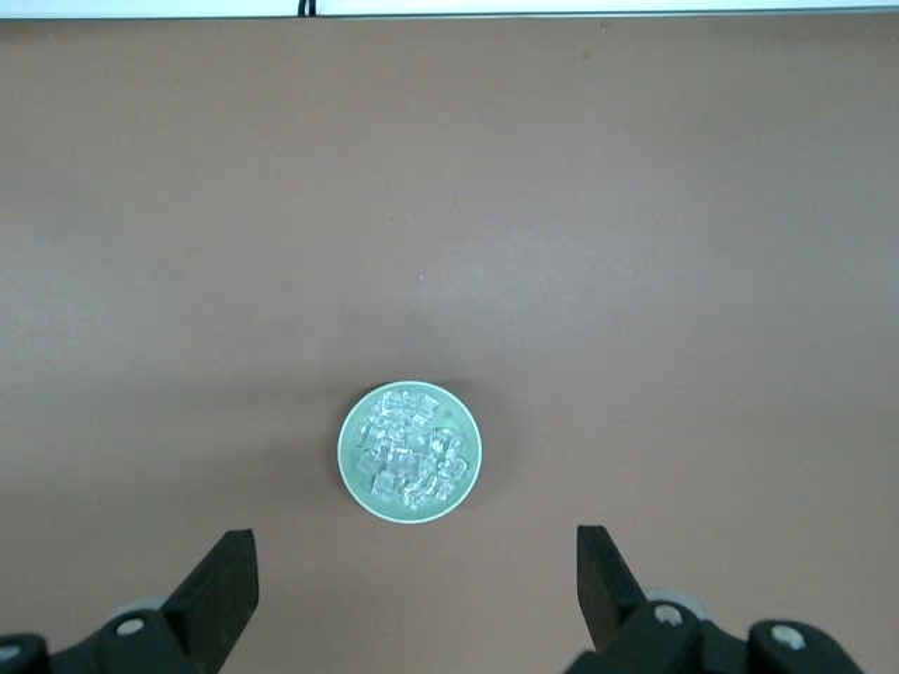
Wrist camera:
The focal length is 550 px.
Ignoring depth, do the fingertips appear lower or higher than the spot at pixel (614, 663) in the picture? In the picture, the fingertips appear higher than the spot at pixel (614, 663).
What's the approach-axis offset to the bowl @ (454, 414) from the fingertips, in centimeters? The bowl @ (454, 414) is 37.2 centimeters ahead.
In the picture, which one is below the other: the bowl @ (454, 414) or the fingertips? In the picture, the fingertips are below the bowl @ (454, 414).
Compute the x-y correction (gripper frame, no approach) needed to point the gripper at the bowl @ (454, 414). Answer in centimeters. It's 1.6 centimeters right and 5.9 centimeters down in the gripper's frame.
